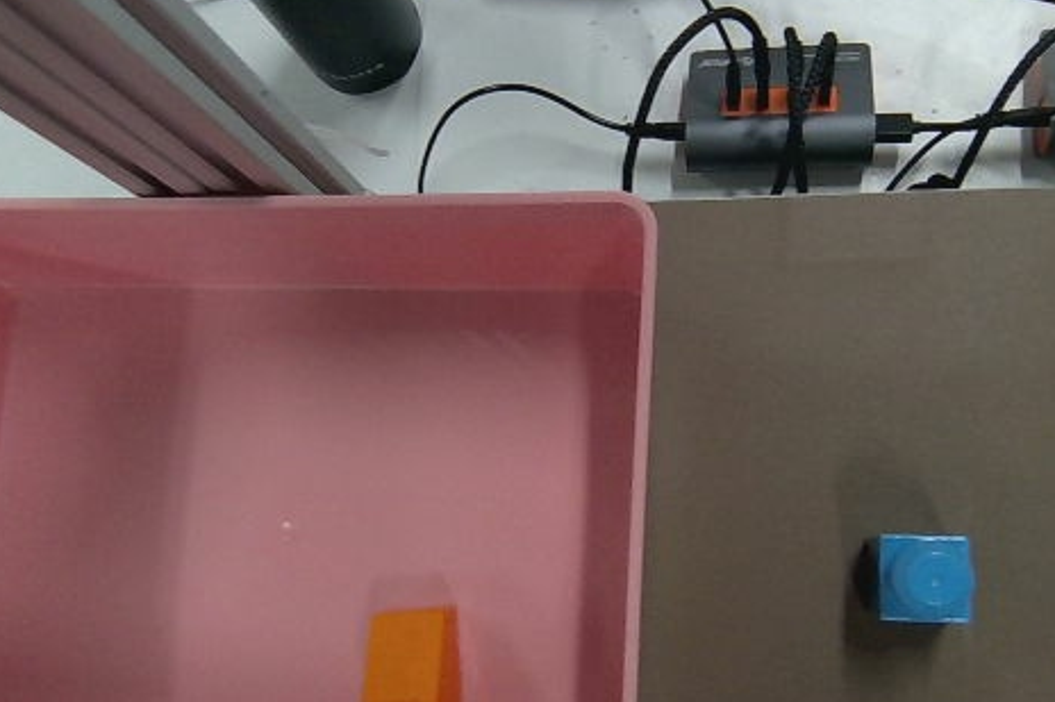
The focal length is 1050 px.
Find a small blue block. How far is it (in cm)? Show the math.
Position in the image: (924, 571)
Edges: (926, 537), (926, 621)
Size in pixels = 621 - 537 = 84 px
True size ≈ 2.9 cm
Depth = focal length × true size / size in pixels = 1050 × 2.9 / 84 = 36.2 cm
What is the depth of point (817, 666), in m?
0.417
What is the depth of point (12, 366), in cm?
49.9
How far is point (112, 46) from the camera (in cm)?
27.7
